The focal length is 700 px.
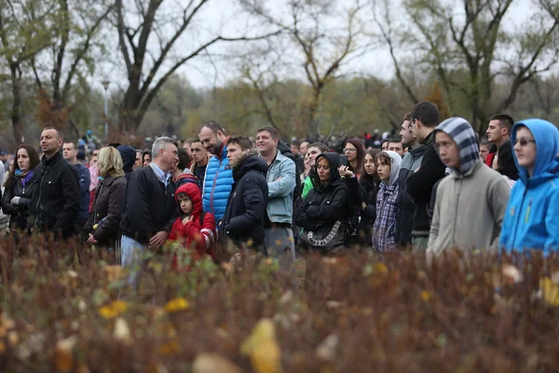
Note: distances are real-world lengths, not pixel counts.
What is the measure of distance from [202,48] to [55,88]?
19.4 feet

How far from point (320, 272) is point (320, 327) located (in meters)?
0.86

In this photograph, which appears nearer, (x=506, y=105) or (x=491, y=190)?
(x=491, y=190)

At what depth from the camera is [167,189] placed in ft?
22.4

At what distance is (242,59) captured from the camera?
2750cm

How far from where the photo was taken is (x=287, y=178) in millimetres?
7094

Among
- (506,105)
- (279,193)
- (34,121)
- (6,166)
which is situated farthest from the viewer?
(506,105)

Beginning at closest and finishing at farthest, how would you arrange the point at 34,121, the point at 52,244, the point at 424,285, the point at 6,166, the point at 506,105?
the point at 424,285, the point at 52,244, the point at 6,166, the point at 34,121, the point at 506,105

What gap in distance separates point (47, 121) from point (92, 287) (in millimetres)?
22444

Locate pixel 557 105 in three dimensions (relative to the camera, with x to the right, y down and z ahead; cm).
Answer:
(2080, -603, 5269)

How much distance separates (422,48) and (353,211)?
27820 mm

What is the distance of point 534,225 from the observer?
4305 millimetres

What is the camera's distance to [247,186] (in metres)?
6.39

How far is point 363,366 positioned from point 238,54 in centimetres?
2591

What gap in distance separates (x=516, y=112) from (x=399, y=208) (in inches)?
1879

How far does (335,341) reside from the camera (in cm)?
237

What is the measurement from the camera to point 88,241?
7.55 meters

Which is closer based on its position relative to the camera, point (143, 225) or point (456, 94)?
point (143, 225)

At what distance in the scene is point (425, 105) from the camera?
227 inches

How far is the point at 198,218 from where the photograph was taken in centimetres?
678

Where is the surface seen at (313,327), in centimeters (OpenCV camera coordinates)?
(13, 56, 278)

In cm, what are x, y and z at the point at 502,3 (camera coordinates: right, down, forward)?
(1023, -839, 3228)

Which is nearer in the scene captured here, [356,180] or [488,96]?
[356,180]
